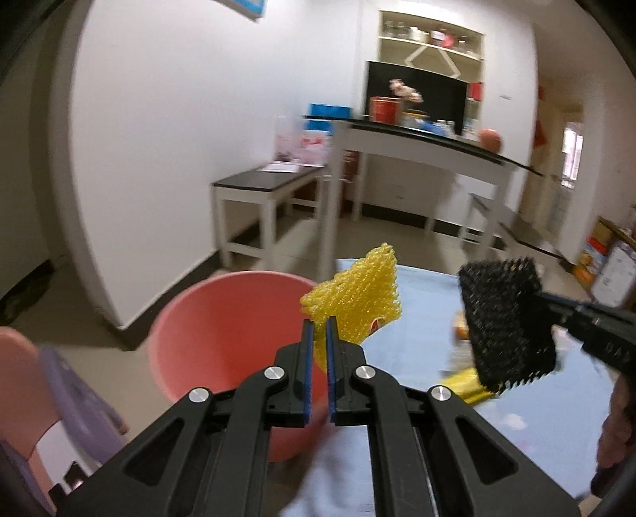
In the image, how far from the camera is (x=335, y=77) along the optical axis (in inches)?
60.76

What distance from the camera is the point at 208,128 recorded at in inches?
34.28

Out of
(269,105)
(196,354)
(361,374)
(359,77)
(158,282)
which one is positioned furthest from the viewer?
(359,77)

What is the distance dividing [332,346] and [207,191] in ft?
3.594

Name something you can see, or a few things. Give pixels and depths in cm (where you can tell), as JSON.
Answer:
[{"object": "black net", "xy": [505, 322]}, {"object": "purple stool", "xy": [80, 398]}, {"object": "long counter", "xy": [429, 147], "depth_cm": 66.9}, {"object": "pink bucket", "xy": [223, 330], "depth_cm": 33.2}, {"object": "pink chair", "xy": [20, 390]}, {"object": "yellow foam net", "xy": [356, 296]}]

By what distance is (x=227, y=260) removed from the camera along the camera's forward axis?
122.6 centimetres

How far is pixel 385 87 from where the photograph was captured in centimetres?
128.6

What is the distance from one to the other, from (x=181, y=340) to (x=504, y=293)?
1.116ft

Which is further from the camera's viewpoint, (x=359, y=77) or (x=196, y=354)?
(x=359, y=77)

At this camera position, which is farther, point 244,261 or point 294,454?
point 244,261

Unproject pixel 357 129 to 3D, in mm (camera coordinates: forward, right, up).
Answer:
(706, 127, 432)

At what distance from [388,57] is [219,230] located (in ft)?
5.934

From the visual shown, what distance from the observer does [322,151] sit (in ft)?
5.273

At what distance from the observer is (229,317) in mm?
332

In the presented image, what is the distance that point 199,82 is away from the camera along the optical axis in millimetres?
698

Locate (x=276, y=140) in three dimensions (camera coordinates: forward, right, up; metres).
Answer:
(1.494, -0.286, 0.819)

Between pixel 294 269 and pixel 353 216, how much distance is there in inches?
33.91

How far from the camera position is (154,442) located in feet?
0.139
